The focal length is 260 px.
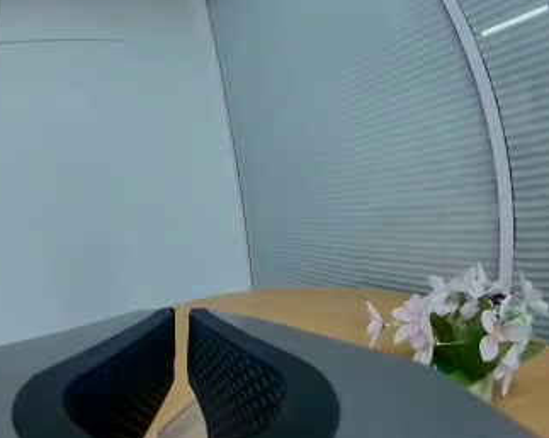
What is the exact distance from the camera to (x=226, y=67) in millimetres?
1169

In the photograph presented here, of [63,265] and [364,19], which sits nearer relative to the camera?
[364,19]

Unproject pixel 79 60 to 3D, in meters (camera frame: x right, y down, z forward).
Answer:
(-0.991, -0.842, 0.922)

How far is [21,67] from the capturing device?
2.387ft

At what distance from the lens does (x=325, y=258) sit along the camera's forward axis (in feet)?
3.185

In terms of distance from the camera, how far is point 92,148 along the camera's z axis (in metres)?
0.998

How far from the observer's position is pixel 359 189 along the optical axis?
2.720 ft

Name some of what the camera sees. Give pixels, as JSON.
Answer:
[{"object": "tray", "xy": [181, 435]}, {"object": "flowers", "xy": [471, 325]}]

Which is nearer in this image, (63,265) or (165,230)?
(63,265)

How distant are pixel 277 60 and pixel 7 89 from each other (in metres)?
1.330

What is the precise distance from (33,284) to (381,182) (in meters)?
1.451

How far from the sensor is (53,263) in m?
0.895

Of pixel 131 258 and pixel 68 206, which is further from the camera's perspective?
pixel 131 258

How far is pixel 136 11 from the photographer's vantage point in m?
1.106

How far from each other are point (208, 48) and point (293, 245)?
45.54 inches

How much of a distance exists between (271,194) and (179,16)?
1.351m

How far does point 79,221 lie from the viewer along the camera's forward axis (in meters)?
0.967

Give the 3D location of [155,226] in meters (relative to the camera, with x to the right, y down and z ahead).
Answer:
(-0.590, 0.051, 1.201)
